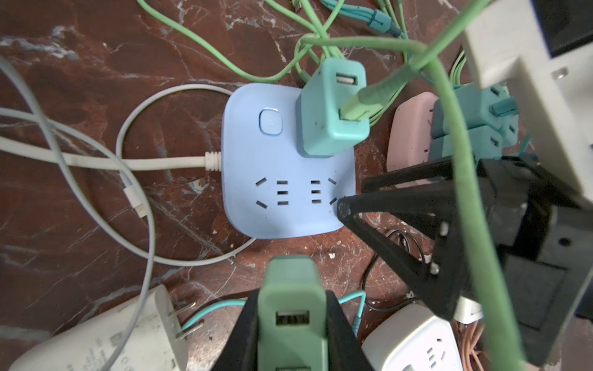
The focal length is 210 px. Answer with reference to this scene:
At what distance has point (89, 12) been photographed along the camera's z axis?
0.132 metres

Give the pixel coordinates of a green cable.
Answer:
(379,93)

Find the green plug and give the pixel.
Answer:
[289, 308]

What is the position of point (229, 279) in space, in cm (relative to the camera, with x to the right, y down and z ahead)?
(-4.8, 6.5, 15.1)

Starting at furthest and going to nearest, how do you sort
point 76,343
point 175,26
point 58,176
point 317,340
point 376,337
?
point 376,337, point 175,26, point 58,176, point 76,343, point 317,340

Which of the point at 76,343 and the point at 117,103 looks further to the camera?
the point at 117,103

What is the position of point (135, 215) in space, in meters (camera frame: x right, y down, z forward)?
(-0.102, 0.019, 0.133)

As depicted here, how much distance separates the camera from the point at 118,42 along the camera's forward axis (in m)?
0.137

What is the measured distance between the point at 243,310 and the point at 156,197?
0.328 feet

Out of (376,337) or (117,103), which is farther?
(376,337)

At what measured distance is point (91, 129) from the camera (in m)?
0.127

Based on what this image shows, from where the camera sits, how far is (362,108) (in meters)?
0.100

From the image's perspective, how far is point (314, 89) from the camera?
0.118 metres

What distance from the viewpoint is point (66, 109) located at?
0.405ft

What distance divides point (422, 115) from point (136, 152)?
0.243 meters

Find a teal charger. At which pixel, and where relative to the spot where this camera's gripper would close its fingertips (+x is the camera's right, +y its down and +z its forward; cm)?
(330,116), offset (1.9, -8.4, 1.3)

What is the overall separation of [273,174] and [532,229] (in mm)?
123

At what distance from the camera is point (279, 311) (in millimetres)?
76

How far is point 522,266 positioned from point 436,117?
0.159 metres

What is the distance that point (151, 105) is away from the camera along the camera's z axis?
141 mm
